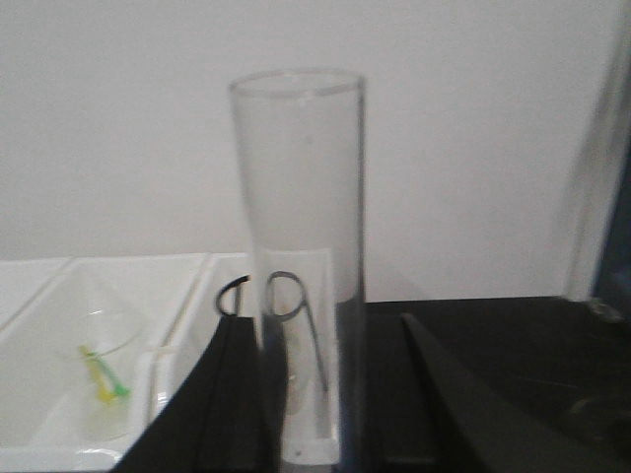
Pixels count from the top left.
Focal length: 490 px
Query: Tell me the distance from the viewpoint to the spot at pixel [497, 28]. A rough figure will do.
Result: around 52 centimeters
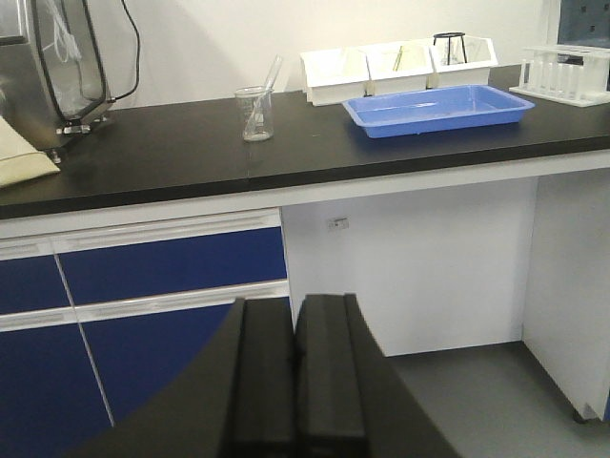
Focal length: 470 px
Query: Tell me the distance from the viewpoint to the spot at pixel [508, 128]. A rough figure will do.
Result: around 85 centimeters
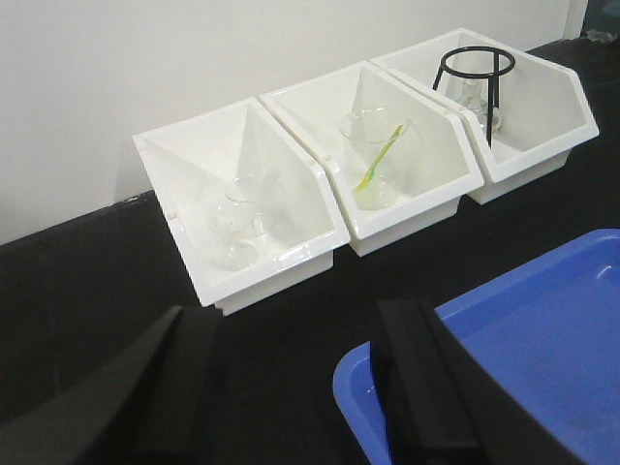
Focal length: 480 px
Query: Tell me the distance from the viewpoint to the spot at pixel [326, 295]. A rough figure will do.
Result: around 48 centimeters
